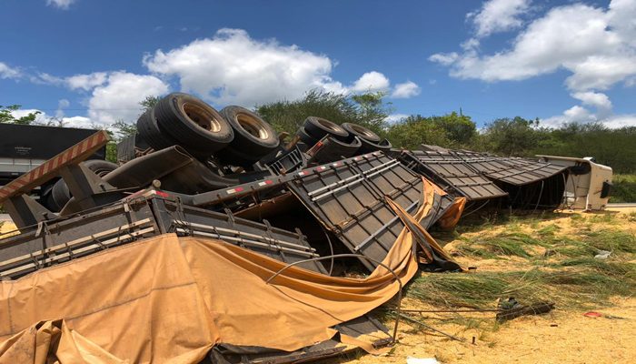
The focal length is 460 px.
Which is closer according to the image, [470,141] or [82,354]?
[82,354]

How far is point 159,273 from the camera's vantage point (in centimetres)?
344

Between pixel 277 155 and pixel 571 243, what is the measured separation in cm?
593

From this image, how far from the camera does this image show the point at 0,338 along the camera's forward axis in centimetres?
328

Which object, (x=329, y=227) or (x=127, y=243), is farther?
(x=329, y=227)

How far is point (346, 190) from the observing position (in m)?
7.20

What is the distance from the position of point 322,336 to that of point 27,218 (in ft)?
13.6

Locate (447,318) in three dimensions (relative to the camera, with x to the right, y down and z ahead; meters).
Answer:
(1.38, 1.45, 4.95)

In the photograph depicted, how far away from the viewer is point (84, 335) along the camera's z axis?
3238 mm

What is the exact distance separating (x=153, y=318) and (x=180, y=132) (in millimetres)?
3979

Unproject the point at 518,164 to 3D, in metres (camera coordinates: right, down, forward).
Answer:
(6.43, -0.57, 14.88)

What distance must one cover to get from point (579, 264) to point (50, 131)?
49.6 ft

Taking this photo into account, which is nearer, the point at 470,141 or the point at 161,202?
the point at 161,202

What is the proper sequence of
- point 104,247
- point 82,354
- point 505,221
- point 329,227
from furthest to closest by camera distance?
point 505,221 > point 329,227 > point 104,247 > point 82,354

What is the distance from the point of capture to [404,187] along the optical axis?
8.97 metres

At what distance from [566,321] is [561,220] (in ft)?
30.2

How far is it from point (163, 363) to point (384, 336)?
2006mm

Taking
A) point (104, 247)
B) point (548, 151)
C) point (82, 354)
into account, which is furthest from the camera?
point (548, 151)

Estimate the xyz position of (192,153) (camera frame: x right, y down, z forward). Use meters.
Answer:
(-1.87, -0.43, 6.91)

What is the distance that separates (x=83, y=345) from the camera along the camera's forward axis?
3111 mm

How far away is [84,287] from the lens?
3.46 meters

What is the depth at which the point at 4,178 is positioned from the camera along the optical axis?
46.8ft

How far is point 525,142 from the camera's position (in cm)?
4253
